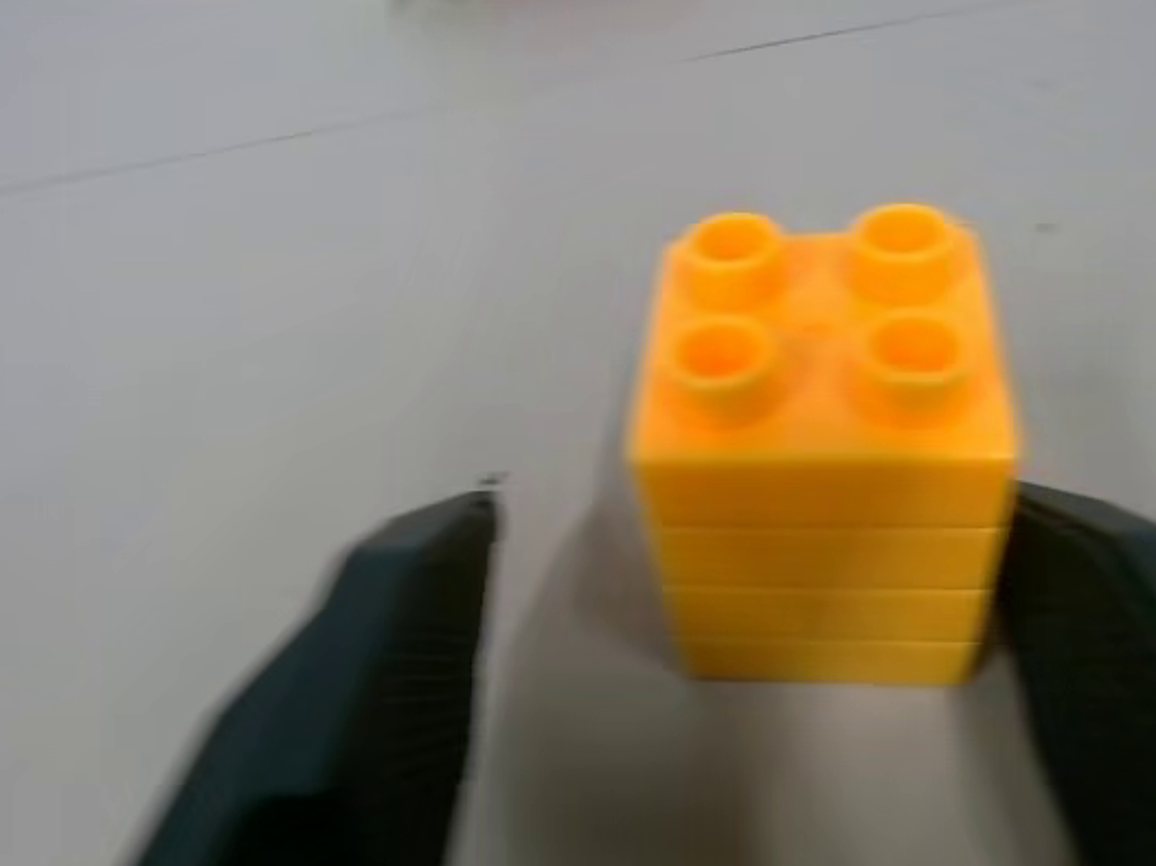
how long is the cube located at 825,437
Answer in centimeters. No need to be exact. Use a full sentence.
Physically, the cube located at 825,437 is about 5 cm in length.

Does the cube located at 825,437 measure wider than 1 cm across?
Yes.

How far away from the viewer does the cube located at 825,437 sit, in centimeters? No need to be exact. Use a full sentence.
Along the camera's viewing axis, the cube located at 825,437 is 7 cm out.

